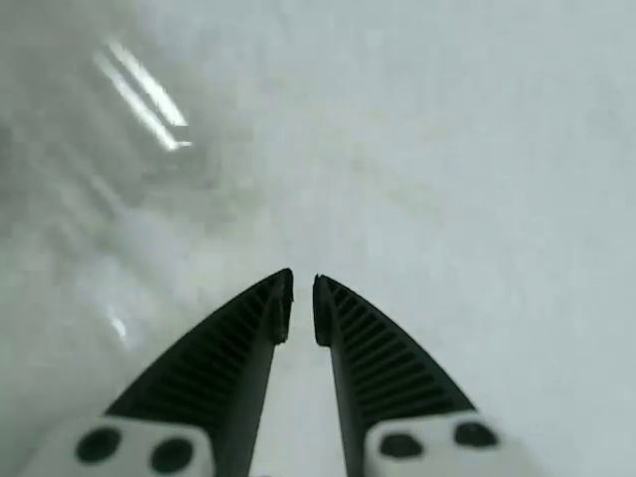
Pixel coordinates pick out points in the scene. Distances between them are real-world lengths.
The spot at pixel (614, 415) and the spot at pixel (219, 356) are 19cm apart.
Relative to the camera, the spot at pixel (614, 415) sits at a depth of 20cm.
Of the spot at pixel (431, 176) and the spot at pixel (219, 356), nearest the camera position is the spot at pixel (219, 356).
The spot at pixel (230, 406) lies at roughly 9cm from the camera.
The photo places the spot at pixel (174, 356) at a depth of 10cm.
The distance between the camera and the spot at pixel (300, 47) comes out to 16cm.
